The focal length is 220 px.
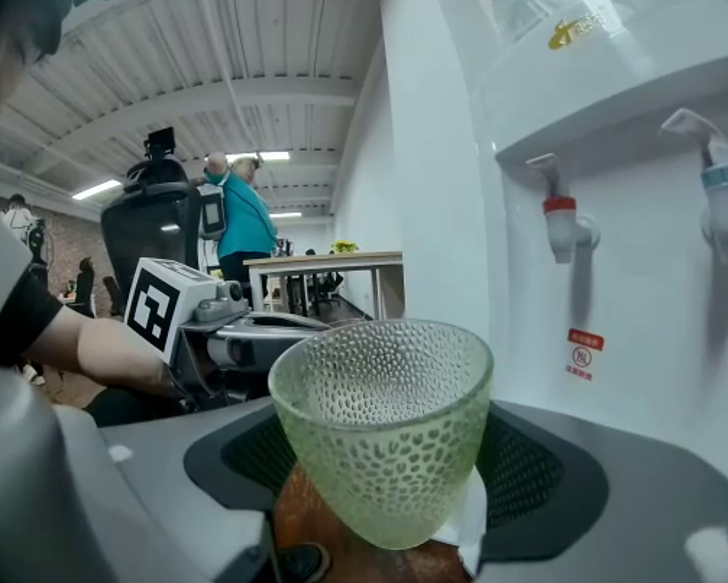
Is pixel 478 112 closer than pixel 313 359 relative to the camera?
No

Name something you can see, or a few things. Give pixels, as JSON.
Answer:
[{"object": "glass cup", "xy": [382, 408]}]

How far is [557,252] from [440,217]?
0.591 m

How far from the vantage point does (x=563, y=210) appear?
4.37 inches

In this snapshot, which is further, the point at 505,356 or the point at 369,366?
the point at 505,356

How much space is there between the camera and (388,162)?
65.92 inches

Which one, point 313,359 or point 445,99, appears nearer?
point 313,359

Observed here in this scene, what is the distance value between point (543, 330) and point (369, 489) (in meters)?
0.227

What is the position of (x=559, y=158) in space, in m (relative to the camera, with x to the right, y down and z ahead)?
(0.174, -0.125, 0.134)

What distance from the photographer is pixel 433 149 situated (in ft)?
2.099

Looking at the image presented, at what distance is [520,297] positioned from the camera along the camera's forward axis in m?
0.195

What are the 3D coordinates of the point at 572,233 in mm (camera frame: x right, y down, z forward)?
(147, -43, 112)

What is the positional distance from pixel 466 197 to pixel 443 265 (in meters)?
0.232

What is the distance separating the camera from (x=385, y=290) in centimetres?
197.4

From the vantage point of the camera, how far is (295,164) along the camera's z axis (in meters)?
3.608

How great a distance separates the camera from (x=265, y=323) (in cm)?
21.4

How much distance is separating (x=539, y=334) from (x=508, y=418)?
18.9cm

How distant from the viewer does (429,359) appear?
93 millimetres
